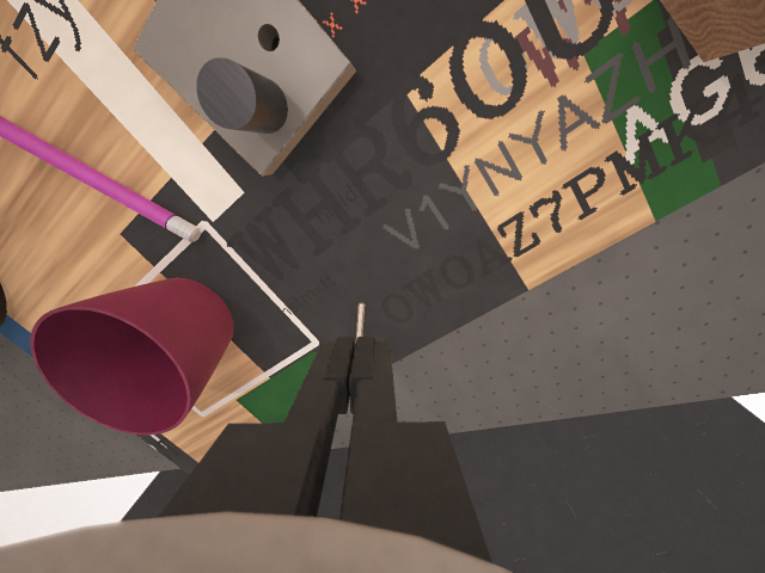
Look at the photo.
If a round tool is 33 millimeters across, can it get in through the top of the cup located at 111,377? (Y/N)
Y
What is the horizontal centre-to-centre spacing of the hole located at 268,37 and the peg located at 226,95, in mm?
22 millimeters
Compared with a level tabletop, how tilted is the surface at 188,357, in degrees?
83 deg
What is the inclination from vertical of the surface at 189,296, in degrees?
11 deg
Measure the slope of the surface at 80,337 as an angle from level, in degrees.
80 deg
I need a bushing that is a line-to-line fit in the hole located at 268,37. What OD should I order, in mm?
8 millimeters
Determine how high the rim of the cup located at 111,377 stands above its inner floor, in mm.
48 millimeters
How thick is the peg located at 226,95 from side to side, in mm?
19 millimeters
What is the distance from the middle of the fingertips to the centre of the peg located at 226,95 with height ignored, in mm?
104 millimeters
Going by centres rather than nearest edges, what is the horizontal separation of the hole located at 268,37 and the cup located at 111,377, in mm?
145 millimeters
